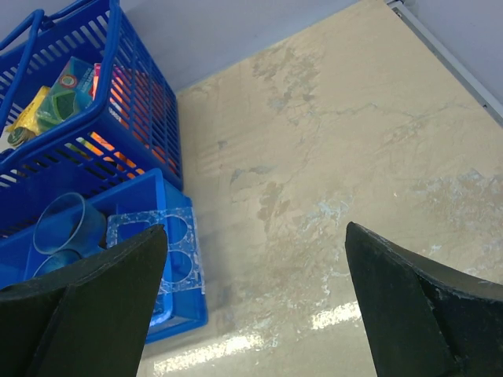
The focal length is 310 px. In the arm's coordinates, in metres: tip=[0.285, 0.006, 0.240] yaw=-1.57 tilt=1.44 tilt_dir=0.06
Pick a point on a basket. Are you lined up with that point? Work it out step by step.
Basket: at (65, 160)
Going straight down, the gripper lands at: (338, 312)
Gap right in the picture ≈ -0.265 m
Gap up in the picture ≈ 0.157 m
Picture right, in the arm's axes = (cos(yaw), sin(yaw)) = (cos(-1.57), sin(-1.57)) = (0.001, -1.000)
Picture up, in the arm's axes = (-sin(yaw), cos(yaw)) = (1.000, 0.001)
Move = gap right · picture right + gap up · picture up = -0.265 · (0.001, -1.000) + 0.157 · (1.000, 0.001) = (0.157, 0.265) m
Target = tip + move = (0.285, 0.006) + (0.157, 0.265) = (0.442, 0.271) m
Distance to move = √(0.157² + 0.265²) = 0.308 m
Lined up (within 0.02 m)? 0.308 ≥ 0.02, so no
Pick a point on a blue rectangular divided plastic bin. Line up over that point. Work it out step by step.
Blue rectangular divided plastic bin: at (181, 310)
Going straight down, the gripper lands at: (338, 312)
Gap right in the picture ≈ -0.157 m
Gap up in the picture ≈ 0.002 m
Picture right, in the arm's axes = (cos(yaw), sin(yaw)) = (cos(-1.57), sin(-1.57)) = (0.001, -1.000)
Picture up, in the arm's axes = (-sin(yaw), cos(yaw)) = (1.000, 0.001)
Move = gap right · picture right + gap up · picture up = -0.157 · (0.001, -1.000) + 0.002 · (1.000, 0.001) = (0.002, 0.157) m
Target = tip + move = (0.285, 0.006) + (0.002, 0.157) = (0.287, 0.163) m
Distance to move = √(0.002² + 0.157²) = 0.157 m
Already lined up (within 0.02 m)? 0.157 ≥ 0.02, so no
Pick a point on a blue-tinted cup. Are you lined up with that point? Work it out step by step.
Blue-tinted cup: at (60, 231)
Going straight down, the gripper lands at: (338, 312)
Gap right in the picture ≈ -0.345 m
Gap up in the picture ≈ 0.111 m
Picture right, in the arm's axes = (cos(yaw), sin(yaw)) = (cos(-1.57), sin(-1.57)) = (0.001, -1.000)
Picture up, in the arm's axes = (-sin(yaw), cos(yaw)) = (1.000, 0.001)
Move = gap right · picture right + gap up · picture up = -0.345 · (0.001, -1.000) + 0.111 · (1.000, 0.001) = (0.111, 0.345) m
Target = tip + move = (0.285, 0.006) + (0.111, 0.345) = (0.396, 0.351) m
Distance to move = √(0.111² + 0.345²) = 0.362 m
Lined up (within 0.02 m)? 0.362 ≥ 0.02, so no
